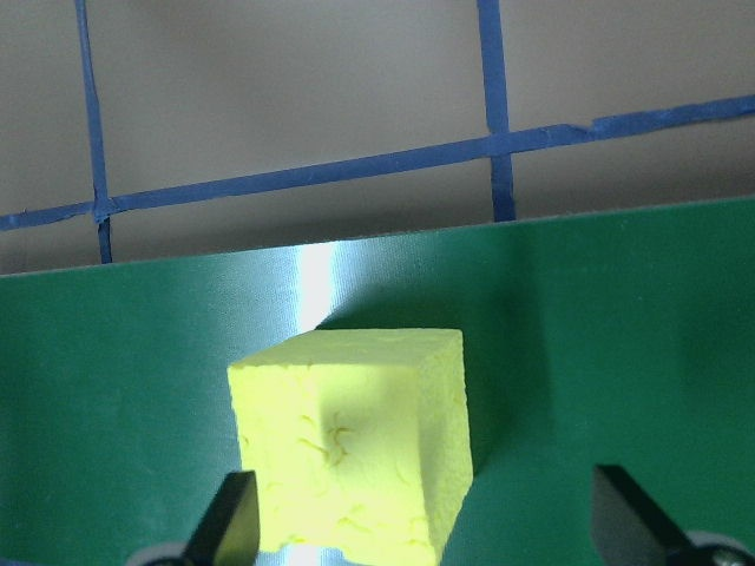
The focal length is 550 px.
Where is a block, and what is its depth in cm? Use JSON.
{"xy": [348, 461], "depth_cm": 16.2}
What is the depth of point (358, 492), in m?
0.16
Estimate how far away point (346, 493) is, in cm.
16.3
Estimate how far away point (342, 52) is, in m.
0.28
